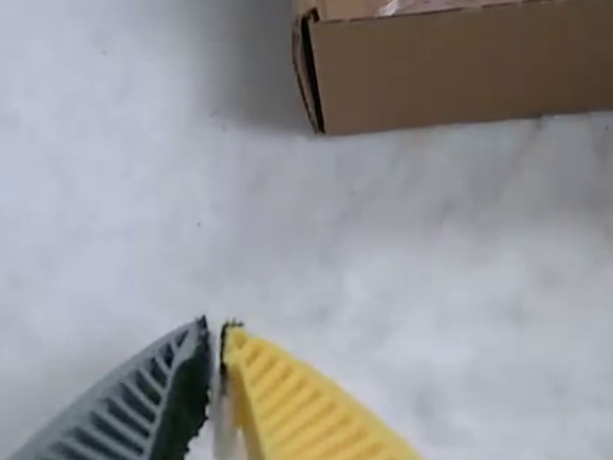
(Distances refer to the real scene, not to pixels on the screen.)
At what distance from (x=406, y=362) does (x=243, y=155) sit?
8.0 centimetres

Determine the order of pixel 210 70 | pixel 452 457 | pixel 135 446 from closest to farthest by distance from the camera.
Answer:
pixel 135 446
pixel 452 457
pixel 210 70

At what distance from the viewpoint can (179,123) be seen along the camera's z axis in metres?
0.208

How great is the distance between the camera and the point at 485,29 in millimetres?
152

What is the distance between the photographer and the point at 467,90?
0.175 meters

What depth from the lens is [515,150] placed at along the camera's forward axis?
190mm

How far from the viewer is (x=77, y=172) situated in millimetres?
205

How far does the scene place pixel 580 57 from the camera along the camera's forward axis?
164 millimetres

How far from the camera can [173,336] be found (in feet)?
0.406

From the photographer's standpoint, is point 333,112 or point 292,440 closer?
point 292,440

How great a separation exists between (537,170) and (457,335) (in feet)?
0.175

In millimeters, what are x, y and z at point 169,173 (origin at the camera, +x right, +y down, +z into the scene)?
(-43, -18, 200)

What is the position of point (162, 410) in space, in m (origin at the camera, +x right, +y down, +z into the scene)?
(-0.023, 0.029, 0.101)

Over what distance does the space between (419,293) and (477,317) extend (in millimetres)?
16

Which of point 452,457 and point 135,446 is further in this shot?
point 452,457

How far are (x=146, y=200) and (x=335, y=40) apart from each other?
81mm

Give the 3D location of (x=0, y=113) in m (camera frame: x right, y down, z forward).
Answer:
(-0.108, -0.041, 0.219)

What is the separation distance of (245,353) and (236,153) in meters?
0.092

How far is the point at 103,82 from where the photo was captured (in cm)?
22.0

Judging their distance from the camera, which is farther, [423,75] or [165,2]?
[165,2]

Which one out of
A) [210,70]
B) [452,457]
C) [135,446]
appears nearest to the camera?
[135,446]

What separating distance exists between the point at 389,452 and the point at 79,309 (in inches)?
4.63

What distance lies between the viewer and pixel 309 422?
0.103 m
